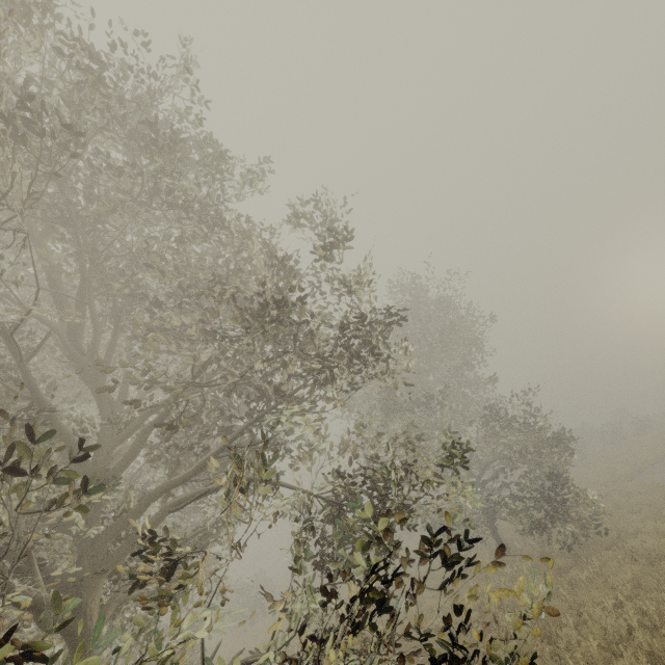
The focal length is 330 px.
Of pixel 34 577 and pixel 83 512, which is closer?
pixel 83 512

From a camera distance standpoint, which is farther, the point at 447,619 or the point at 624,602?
the point at 624,602

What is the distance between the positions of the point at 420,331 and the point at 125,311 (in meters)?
13.7

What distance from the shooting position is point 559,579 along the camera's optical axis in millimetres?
11844

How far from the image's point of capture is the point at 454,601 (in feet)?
11.1

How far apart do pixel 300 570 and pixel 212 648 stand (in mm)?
28001

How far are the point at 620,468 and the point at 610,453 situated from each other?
7.66 metres

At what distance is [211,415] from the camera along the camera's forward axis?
279 inches

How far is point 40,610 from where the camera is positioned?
168 inches

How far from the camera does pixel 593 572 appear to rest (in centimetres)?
1120

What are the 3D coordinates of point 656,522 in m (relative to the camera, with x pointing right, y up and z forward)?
(12.42, -7.28, 12.76)

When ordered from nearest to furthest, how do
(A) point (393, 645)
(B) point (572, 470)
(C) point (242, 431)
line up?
(A) point (393, 645), (C) point (242, 431), (B) point (572, 470)

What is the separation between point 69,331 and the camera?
736 cm

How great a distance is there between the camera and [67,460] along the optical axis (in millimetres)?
6387

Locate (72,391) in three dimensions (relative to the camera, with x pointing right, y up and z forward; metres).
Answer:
(-7.91, -1.78, 10.11)

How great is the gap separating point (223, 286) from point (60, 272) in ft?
11.0

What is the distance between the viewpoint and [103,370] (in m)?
5.71

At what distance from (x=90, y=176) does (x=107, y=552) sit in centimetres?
700

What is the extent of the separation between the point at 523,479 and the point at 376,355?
43.7ft

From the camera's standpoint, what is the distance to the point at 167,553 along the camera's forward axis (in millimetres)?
3674

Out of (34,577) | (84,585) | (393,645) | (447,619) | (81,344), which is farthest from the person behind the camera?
(81,344)

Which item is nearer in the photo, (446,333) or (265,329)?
(265,329)

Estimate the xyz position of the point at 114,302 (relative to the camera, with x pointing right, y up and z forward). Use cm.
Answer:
(-486, 66, 743)
